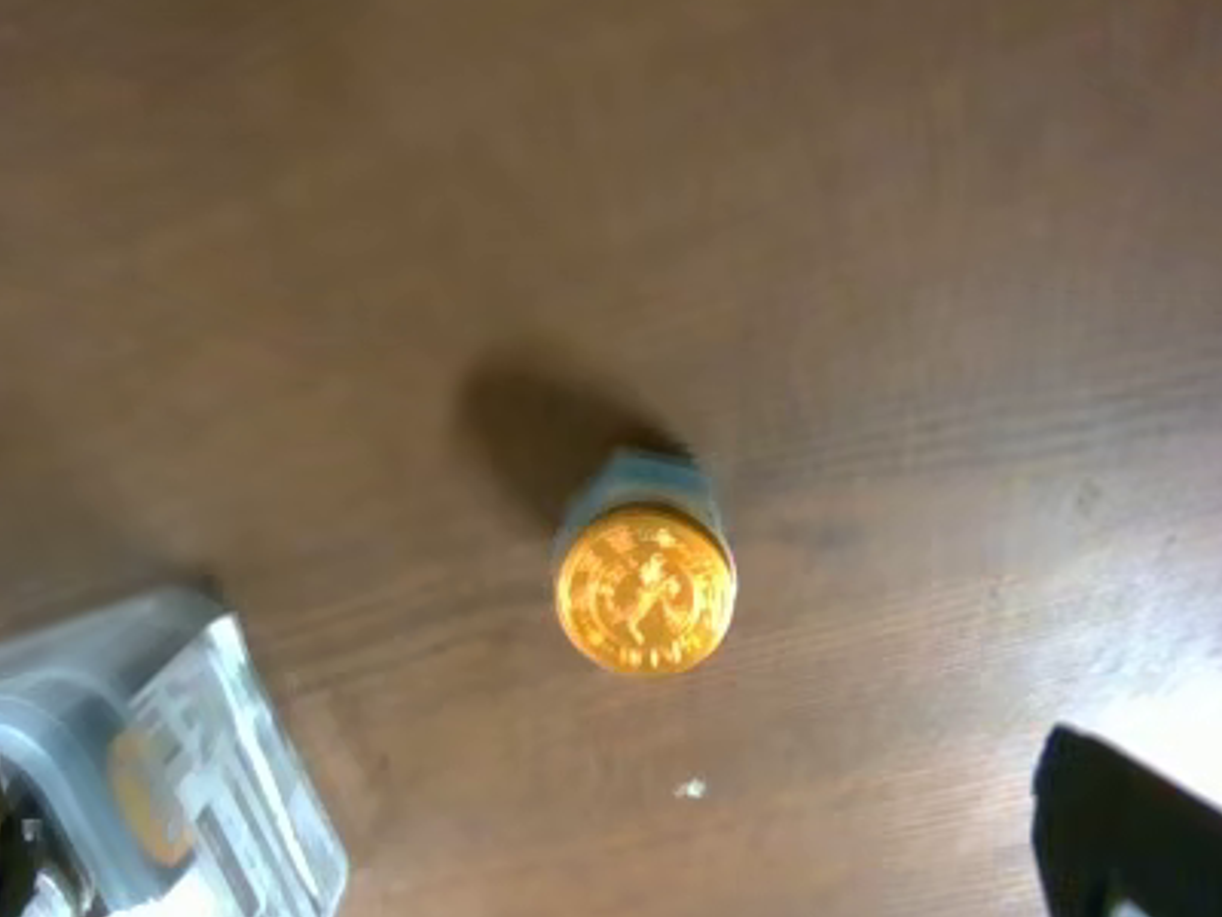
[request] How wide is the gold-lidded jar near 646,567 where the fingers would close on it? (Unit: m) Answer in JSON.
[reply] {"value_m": 0.038}
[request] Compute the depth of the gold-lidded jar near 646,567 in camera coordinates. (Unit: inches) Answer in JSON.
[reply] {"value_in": 8.6}
